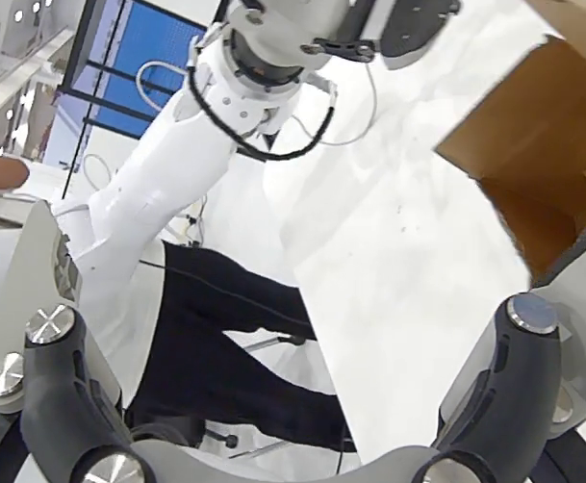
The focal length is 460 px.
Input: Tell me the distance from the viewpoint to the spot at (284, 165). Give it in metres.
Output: 0.71 m
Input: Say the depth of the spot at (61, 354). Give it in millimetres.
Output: 83 mm
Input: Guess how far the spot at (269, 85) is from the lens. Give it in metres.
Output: 0.34 m
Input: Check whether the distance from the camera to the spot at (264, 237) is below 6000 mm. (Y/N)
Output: Y
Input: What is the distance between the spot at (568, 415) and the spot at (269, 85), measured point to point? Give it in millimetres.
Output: 306 mm
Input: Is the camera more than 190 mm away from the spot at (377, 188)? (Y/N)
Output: Y
